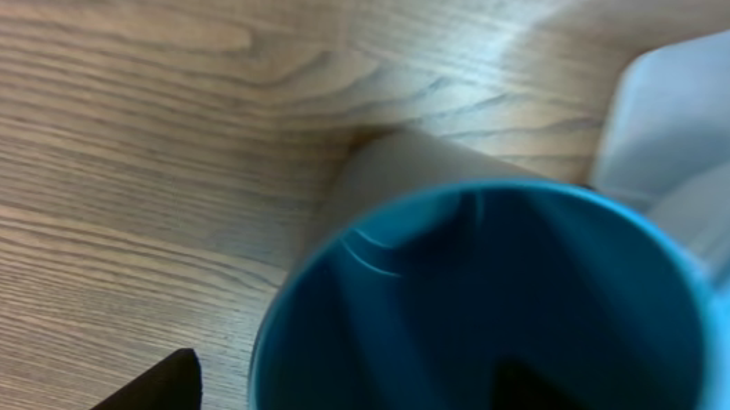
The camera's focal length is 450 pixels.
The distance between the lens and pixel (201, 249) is 0.255 m.
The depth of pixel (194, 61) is 0.228 m.
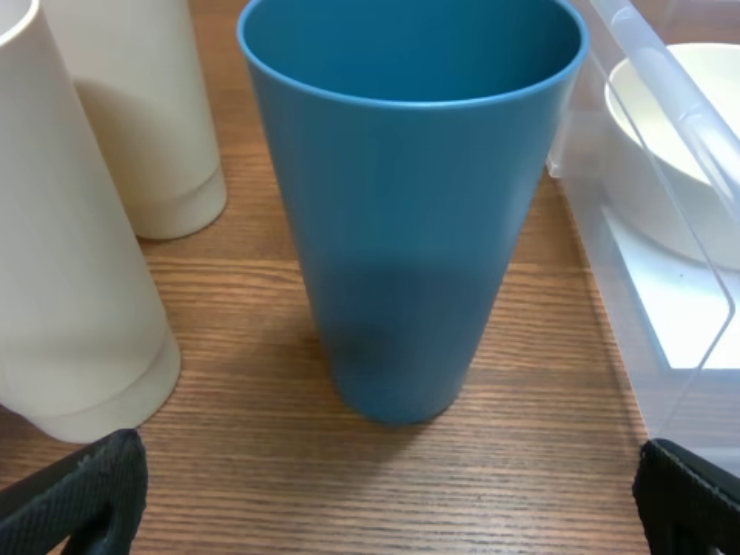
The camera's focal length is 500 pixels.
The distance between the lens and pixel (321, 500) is 0.211 m.
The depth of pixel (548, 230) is 0.315 m.
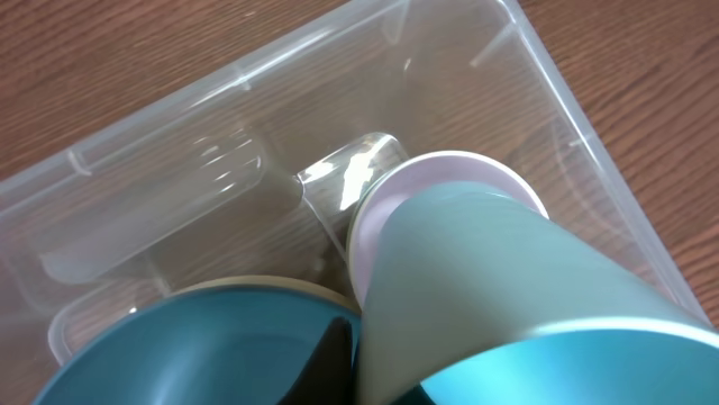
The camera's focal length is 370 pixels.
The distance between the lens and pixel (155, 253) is 0.228 m.
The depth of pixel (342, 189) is 0.241 m.
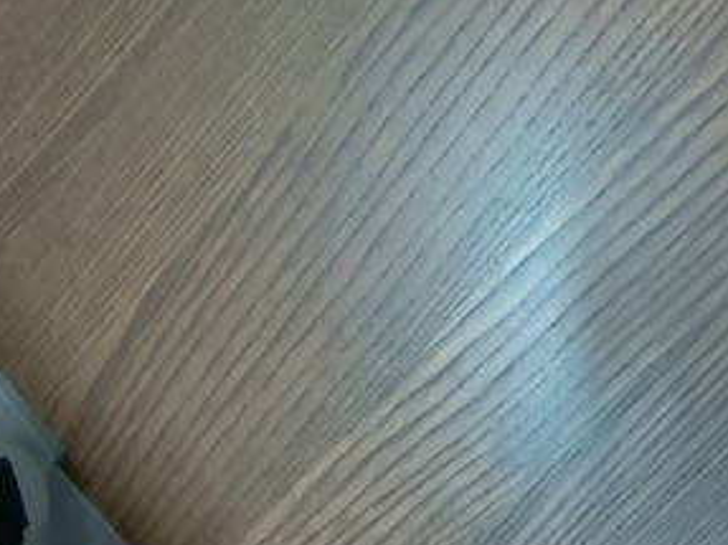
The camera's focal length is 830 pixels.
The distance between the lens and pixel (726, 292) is 0.325 m.
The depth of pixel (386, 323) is 0.376 m.
